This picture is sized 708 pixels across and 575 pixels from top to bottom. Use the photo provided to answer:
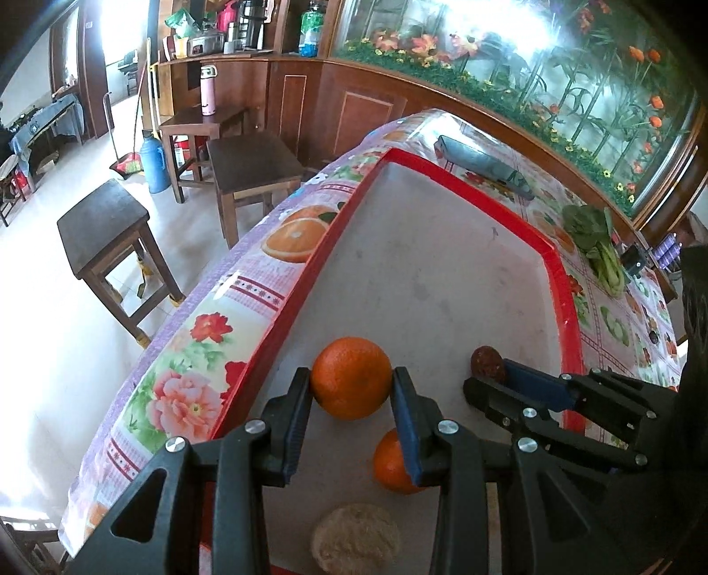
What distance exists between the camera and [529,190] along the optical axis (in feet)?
1.090

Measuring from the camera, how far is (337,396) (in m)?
0.101

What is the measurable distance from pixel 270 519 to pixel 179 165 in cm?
162.5

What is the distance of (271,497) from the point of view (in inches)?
3.72

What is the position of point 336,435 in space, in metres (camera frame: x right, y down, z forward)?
(-0.006, 0.061, 0.117)

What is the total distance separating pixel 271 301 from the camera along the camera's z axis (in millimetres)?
145

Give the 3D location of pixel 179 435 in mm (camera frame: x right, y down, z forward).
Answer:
(-80, 61, 98)

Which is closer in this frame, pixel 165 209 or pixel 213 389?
pixel 213 389

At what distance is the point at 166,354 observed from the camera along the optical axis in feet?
0.389

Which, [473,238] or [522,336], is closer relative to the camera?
[522,336]

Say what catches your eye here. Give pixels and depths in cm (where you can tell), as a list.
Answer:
- pale cut round (356, 542)
- dark red date (487, 361): 14.1 cm
- red-rimmed tray (558, 266): 20.9 cm

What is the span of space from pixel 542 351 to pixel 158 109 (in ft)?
6.854

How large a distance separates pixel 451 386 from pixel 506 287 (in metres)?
0.110

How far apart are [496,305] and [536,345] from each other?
0.161 feet

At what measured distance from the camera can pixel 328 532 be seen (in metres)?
0.074

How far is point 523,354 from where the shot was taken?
170 millimetres

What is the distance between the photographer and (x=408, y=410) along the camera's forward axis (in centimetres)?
8.6

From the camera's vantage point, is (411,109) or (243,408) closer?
(243,408)
